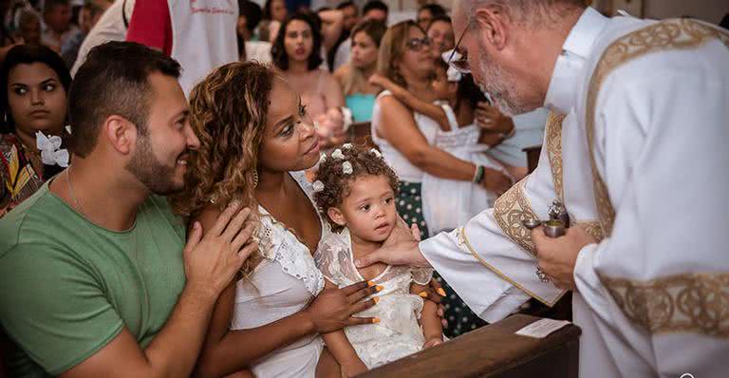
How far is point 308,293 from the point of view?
2.65m

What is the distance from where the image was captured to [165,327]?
7.11 ft

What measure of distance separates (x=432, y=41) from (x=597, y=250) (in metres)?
3.22

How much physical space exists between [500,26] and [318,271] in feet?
3.39

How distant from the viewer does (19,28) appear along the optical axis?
8.06 meters

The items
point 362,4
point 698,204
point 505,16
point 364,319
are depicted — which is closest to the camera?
point 698,204

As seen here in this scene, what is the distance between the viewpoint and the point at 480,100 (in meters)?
4.91

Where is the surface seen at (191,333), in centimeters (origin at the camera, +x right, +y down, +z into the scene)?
(-47, 39, 216)

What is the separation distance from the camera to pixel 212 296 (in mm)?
2248

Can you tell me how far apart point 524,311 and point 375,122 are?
1397 mm

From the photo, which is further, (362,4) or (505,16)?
(362,4)

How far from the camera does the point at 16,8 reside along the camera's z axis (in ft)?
30.6

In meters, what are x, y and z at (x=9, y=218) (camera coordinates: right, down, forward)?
(-0.93, 0.08, 2.08)

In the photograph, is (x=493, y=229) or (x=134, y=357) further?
(x=493, y=229)

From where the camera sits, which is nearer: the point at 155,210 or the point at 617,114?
the point at 617,114

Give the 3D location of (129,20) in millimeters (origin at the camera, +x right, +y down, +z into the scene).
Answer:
(-1318, -945, 4457)

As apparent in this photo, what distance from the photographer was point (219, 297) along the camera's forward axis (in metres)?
2.41

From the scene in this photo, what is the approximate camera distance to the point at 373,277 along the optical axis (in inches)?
112

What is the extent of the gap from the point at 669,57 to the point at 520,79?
44 centimetres

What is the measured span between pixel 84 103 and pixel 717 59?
1.63 meters

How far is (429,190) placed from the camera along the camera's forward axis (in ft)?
15.4

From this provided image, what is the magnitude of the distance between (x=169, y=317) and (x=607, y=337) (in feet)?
3.97

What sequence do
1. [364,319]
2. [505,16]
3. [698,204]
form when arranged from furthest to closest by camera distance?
[364,319] > [505,16] > [698,204]
